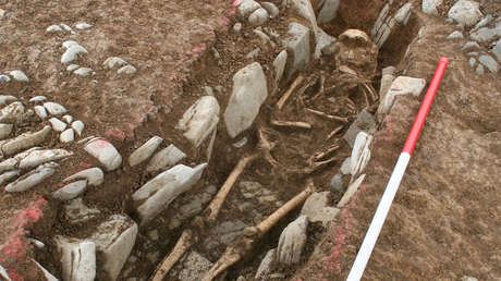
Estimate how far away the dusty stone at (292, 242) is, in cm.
246.5
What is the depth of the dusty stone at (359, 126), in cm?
367.4
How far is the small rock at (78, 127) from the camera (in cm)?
277.0
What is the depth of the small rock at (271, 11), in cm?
409.4
